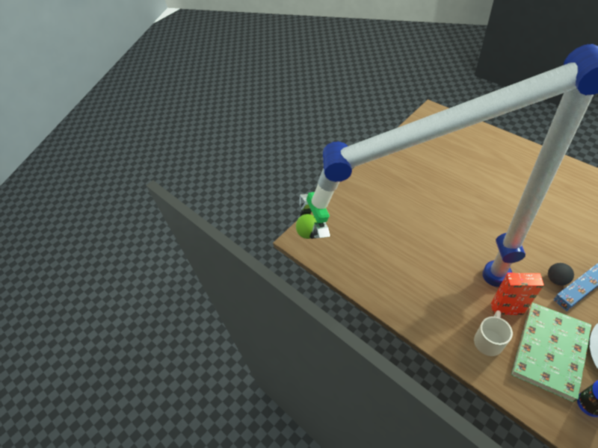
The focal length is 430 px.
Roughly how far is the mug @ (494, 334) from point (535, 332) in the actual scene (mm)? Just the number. 103
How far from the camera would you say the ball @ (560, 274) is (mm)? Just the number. 1231
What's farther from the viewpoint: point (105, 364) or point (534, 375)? point (105, 364)
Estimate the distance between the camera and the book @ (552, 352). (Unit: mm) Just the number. 1133
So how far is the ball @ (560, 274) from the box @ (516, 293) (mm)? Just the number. 201
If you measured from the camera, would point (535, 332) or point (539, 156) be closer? point (539, 156)
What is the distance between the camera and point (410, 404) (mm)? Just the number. 665
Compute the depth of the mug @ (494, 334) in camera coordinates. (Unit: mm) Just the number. 1202
